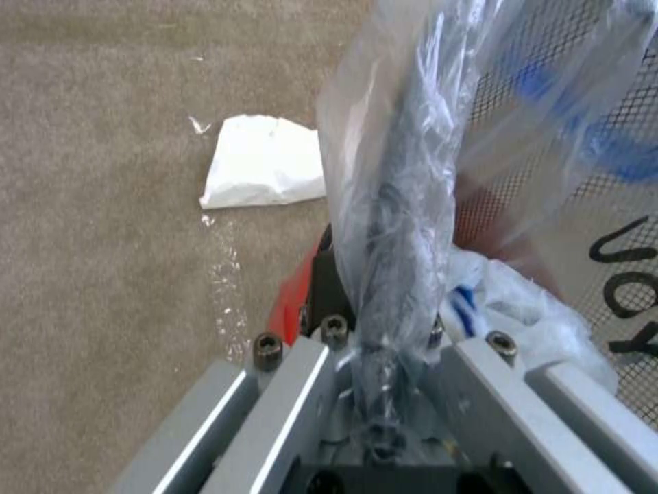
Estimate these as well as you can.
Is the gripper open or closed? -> The gripper looks closed on a piece of clear plastic.
Camera-to-spot at <110, 31> range (meters)? -> 0.536
Judging from the image, how far is the white scrap at pixel <264, 162> from the spot at <595, 347> (meters)? -> 0.425
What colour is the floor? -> The floor is a brownish tan.
Compared with the spot at <469, 196>, is the white scrap at pixel <264, 162> closer to the camera? -> no
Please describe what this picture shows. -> A metal gripper holds crumpled clear plastic above a brownish floor, with a white piece of material lying on the floor and a mesh container with dark lettering on the right.
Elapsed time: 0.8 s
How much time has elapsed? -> The elapsed time is 0.8 s.
